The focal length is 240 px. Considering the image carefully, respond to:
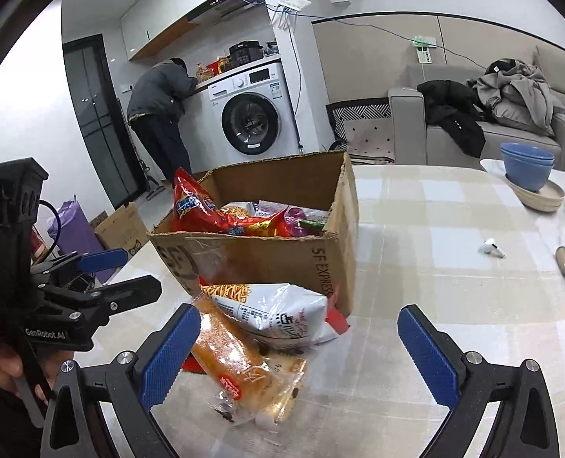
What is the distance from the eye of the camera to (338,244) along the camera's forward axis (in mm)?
168

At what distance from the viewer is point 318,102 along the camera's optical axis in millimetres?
2153

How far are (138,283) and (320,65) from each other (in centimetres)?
274.7

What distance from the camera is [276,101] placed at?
2026 millimetres

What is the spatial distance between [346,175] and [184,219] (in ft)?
0.603

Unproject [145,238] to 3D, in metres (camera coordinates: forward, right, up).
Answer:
(1.580, -1.020, -0.057)

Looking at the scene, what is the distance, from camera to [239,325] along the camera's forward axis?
6.89 inches

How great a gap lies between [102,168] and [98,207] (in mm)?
933

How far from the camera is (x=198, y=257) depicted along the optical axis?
8.87 inches

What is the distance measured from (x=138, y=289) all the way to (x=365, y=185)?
1.347ft

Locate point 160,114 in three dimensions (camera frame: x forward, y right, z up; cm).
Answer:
(169.3, -105.1, 97.7)

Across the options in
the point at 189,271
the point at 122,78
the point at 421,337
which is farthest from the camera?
the point at 122,78

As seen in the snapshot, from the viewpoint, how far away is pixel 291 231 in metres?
0.217

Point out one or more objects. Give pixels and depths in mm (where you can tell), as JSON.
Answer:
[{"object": "tall red chip bag", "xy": [194, 208], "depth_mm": 255}, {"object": "person", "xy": [159, 106], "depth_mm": 1635}, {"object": "clear-wrapped orange bread pack", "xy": [233, 357]}, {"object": "white noodle-snack bag", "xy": [284, 314], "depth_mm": 154}, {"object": "white earbud", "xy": [492, 247], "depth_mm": 214}, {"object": "cardboard box", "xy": [273, 263], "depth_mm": 195}]

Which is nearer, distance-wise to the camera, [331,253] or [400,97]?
[331,253]

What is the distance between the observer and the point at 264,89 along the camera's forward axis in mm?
1976

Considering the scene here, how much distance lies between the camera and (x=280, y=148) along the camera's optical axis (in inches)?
91.21
